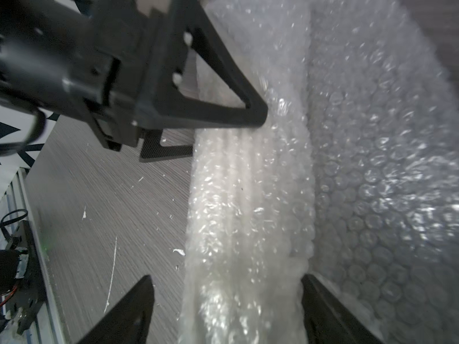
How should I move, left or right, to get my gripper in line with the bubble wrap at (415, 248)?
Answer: right
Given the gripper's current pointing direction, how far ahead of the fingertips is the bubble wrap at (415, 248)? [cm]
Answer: roughly 1.9 cm
